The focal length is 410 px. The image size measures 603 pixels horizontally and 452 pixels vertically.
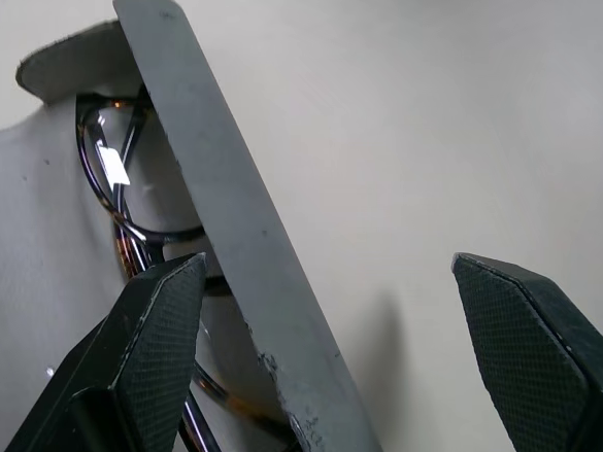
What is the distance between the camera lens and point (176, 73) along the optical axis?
110 millimetres

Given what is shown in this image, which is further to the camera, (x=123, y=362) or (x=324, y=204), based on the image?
(x=324, y=204)

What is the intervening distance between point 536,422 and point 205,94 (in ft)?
0.342

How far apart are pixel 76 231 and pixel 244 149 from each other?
0.061 metres

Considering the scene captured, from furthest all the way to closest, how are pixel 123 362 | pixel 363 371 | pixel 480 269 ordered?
pixel 363 371
pixel 480 269
pixel 123 362

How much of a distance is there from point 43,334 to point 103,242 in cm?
3.1

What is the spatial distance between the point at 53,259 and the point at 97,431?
0.083 metres

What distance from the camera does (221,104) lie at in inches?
4.33

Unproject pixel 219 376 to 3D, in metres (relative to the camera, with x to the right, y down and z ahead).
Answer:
(-0.024, 0.043, 0.114)

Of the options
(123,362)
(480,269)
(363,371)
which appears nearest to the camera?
(123,362)

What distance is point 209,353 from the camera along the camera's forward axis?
116mm

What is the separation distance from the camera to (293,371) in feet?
0.286

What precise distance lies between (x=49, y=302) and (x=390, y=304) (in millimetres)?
103

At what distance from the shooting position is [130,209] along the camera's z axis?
0.124m

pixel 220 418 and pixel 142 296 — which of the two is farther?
pixel 220 418

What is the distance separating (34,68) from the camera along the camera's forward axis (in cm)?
12.1

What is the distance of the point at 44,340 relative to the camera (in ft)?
0.370

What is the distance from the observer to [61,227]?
4.92 inches

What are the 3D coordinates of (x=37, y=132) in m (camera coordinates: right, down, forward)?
(-0.090, -0.032, 0.135)

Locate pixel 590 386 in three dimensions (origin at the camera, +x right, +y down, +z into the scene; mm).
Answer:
(41, 23, 57)

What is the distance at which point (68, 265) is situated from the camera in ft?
0.397

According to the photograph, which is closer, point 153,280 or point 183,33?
point 153,280

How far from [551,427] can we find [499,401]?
0.017m
